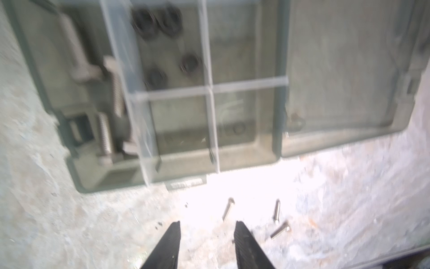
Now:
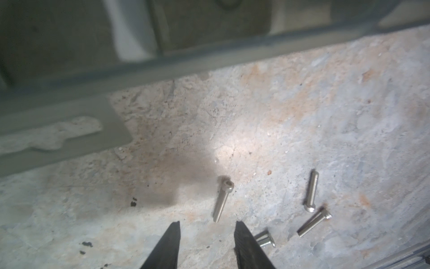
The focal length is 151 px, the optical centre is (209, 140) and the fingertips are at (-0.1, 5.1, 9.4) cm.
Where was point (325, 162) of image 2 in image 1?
[284, 196]
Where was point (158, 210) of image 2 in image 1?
[196, 211]
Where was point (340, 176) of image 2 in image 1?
[294, 205]
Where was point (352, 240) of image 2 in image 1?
[309, 249]
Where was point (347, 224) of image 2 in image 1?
[303, 236]
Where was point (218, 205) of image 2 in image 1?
[225, 212]
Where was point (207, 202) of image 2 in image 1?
[220, 210]
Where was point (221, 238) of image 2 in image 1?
[225, 232]
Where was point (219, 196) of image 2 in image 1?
[227, 208]
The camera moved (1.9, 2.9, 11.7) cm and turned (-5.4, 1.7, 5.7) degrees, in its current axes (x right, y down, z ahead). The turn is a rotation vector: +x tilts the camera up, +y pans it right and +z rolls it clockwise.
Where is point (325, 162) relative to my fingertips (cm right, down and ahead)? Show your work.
In image 1: (284, 196)
Lens distortion: small
Without the rotation = (284, 196) rotated by (5.4, -1.7, -5.7) degrees = (281, 173)
Shift in x = 281 − 325 = -44 px
Pixels from centre = 281 − 209 = 72 px
Depth = (focal length × move right − pixels from centre × move ahead) / shift = (151 × 1.9 − 72 × 11.7) / (-44) = (286.9 − 842.4) / (-44) = -555.5 / (-44) = 12.6 cm
Right of the camera = (x − centre x) × depth / focal length = (325 − 209) × 12.6 / 151 = 9.7 cm
Down from the camera = (y − centre y) × depth / focal length = (162 − 140) × 12.6 / 151 = 1.8 cm
From the fingertips = (right, down, depth) − fingertips = (9.7, 1.8, 12.6) − (-0.1, 5.1, 9.4) = (9.8, -3.3, 3.2) cm
Between the fingers? no
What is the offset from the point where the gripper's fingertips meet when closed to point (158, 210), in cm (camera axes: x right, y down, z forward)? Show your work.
In image 1: (196, 211)
Lens distortion: small
Without the rotation = (196, 211) rotated by (5.4, -1.7, -5.7) degrees = (198, 196)
Shift in x = 198 − 158 = 40 px
Pixels from centre = 198 − 209 = -11 px
Depth = (focal length × move right − pixels from centre × move ahead) / shift = (151 × 1.9 − (-11) × 11.7) / 40 = (286.9 − (-128.7)) / 40 = 415.6 / 40 = 10.4 cm
Right of the camera ≈ -3.5 cm
Down from the camera ≈ 4.5 cm
From the fingertips = (right, down, depth) − fingertips = (-3.5, 4.5, 10.4) − (-0.1, 5.1, 9.4) = (-3.4, -0.6, 1.0) cm
Between the fingers? maybe
